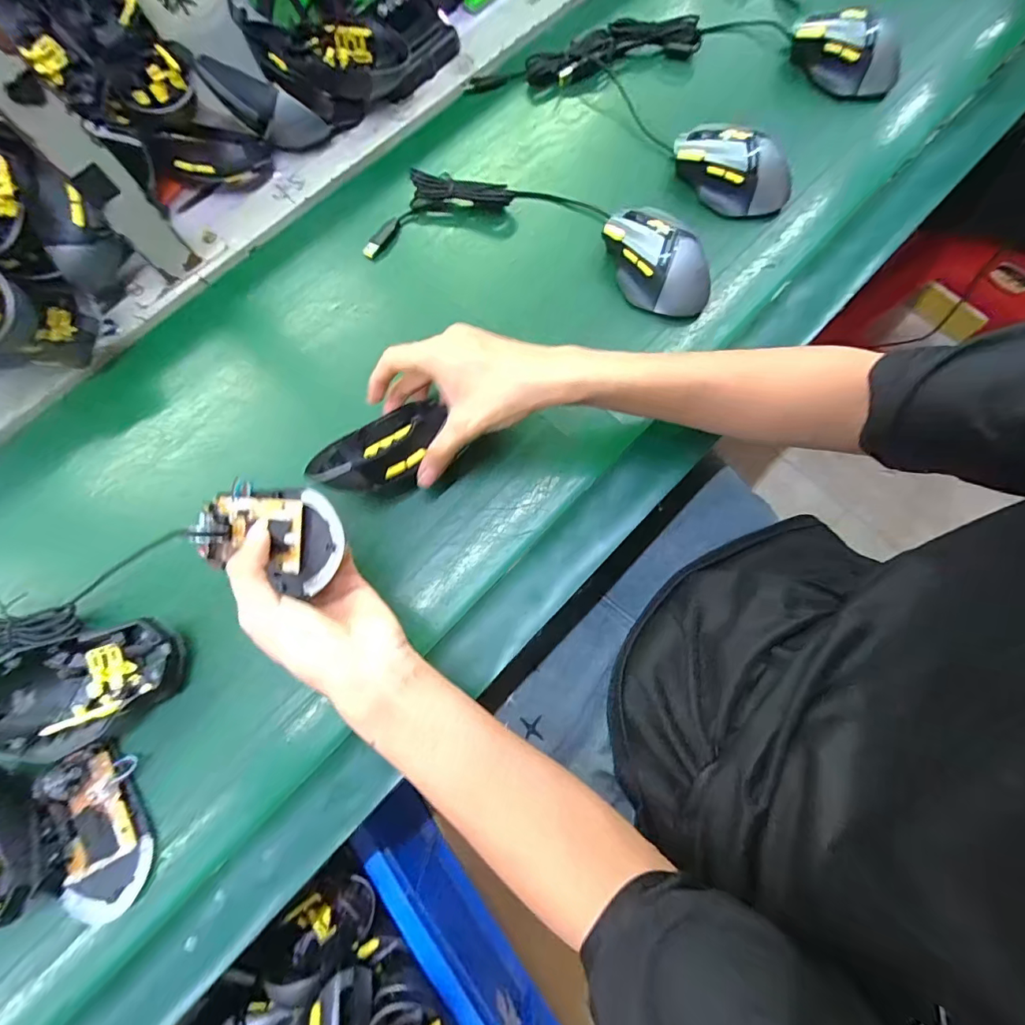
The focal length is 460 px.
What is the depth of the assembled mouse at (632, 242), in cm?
43.2
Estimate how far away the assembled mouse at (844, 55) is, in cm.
48.5
